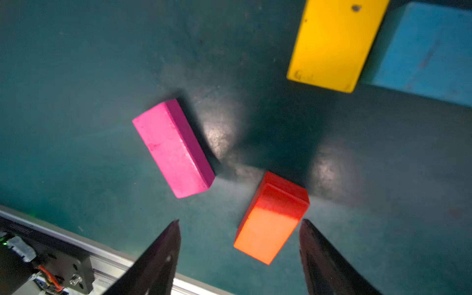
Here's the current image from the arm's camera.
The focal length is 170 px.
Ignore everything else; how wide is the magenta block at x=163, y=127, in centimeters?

~3.1cm

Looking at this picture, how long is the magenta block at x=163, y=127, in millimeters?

~59mm

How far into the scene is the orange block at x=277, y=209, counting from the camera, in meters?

~0.106m

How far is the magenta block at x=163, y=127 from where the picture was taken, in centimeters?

~10.4cm

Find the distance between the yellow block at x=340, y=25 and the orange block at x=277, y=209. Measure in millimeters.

~95mm

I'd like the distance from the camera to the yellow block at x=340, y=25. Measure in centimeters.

~7.1cm

